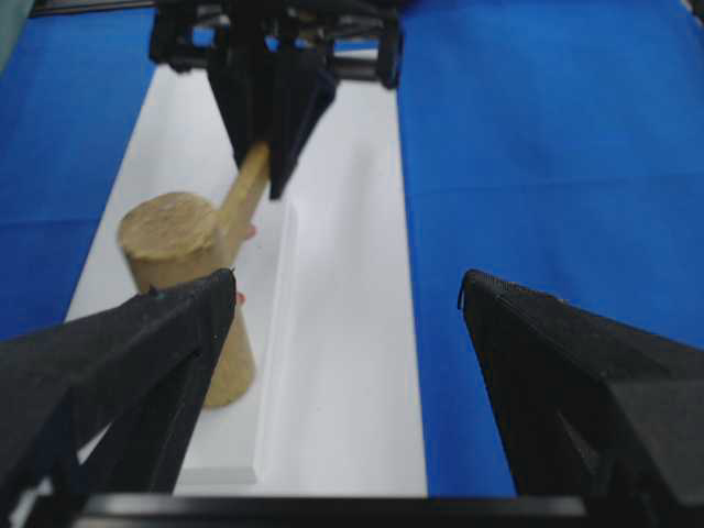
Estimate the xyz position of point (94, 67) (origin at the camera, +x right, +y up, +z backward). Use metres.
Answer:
(-0.241, 0.188, -0.683)

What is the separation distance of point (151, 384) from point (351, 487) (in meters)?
0.27

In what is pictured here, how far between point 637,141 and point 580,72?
10.3 centimetres

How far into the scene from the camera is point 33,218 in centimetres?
53.6

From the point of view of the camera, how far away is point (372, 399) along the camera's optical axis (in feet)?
1.31

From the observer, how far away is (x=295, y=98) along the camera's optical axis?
0.34m

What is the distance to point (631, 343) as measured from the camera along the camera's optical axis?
106mm

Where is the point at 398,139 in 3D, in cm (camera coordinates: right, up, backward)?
(4.7, 9.8, -56.5)

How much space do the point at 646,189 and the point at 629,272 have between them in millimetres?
86

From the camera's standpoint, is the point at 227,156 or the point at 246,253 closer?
the point at 246,253

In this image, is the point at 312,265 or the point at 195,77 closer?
the point at 312,265

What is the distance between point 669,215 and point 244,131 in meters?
0.31

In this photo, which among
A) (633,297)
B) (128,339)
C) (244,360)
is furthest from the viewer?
(633,297)

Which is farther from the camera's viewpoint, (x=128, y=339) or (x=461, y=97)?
(x=461, y=97)

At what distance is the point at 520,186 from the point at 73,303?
32.7 cm

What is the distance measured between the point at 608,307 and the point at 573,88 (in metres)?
0.24

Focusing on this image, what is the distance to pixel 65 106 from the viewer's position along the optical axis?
2.102ft

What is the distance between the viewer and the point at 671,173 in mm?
512

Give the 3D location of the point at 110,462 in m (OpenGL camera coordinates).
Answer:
(-0.042, -0.037, -0.127)

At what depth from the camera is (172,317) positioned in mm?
125

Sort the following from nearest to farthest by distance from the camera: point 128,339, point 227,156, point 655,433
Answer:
1. point 655,433
2. point 128,339
3. point 227,156

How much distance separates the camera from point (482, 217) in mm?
497

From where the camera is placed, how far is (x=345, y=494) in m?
0.36
